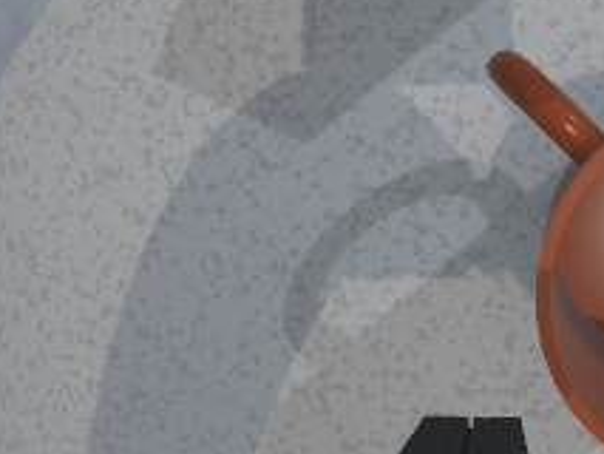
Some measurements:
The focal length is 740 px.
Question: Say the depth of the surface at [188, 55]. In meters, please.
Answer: 0.292 m

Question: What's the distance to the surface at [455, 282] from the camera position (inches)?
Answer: 10.4 in

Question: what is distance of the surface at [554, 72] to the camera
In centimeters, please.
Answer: 24.4 cm

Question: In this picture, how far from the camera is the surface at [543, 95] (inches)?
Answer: 6.2 in

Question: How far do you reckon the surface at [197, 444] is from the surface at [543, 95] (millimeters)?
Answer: 220 mm

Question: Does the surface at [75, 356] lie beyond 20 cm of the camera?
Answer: yes

